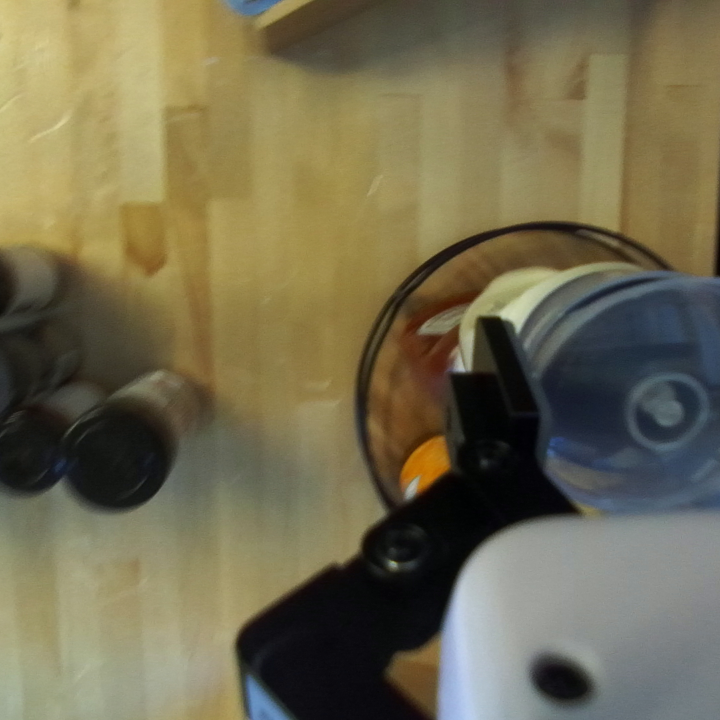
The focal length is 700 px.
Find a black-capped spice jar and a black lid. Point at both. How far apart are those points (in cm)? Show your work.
Black-capped spice jar: pixel (23, 451), depth ≈ 36.7 cm
Black lid: pixel (121, 451), depth ≈ 35.3 cm
Offset across the image ≈ 5.6 cm
Depth offset = 36.7 − 35.3 = 1.4 cm
Total distance = √(offset across the image² + depth offset²) = √(5.6² + 1.4²) = 5.8 cm
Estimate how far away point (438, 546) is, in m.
0.110
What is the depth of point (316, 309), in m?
0.479
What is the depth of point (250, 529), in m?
0.495
